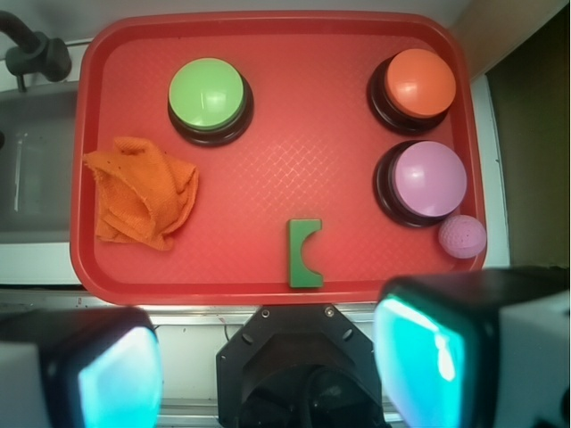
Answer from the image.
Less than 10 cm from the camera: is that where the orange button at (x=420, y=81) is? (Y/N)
N
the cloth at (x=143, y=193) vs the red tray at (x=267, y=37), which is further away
The red tray, I'd say.
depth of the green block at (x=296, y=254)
Somewhere near 27.8 cm.
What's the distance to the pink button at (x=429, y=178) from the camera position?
Looks like 26.2 cm.
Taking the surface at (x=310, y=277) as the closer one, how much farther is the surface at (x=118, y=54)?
It's 4.2 cm farther away.
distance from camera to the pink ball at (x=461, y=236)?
I'd estimate 26.5 cm.
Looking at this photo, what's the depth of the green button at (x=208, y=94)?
Close to 28.5 cm.
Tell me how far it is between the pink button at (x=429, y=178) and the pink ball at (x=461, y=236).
roughly 6.2 cm
